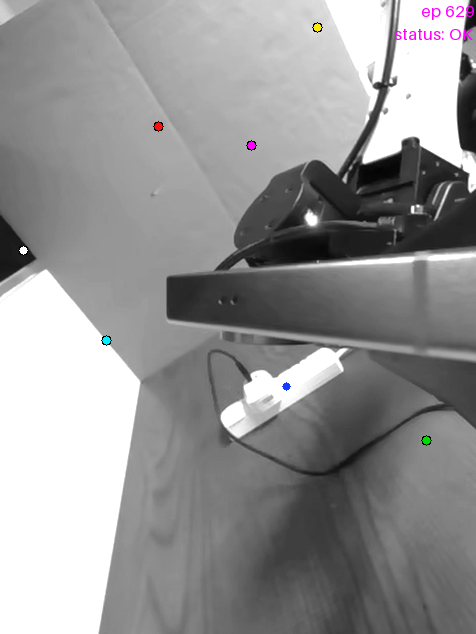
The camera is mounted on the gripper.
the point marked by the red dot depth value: 36.2 inches
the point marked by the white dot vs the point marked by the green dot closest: the point marked by the green dot
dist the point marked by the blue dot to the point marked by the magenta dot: 22.6 inches
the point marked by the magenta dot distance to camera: 37.7 inches
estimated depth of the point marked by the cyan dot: 42.3 inches
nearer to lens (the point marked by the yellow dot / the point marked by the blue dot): the point marked by the blue dot
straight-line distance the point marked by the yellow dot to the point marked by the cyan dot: 34.1 inches
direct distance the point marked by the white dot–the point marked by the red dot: 16.2 inches
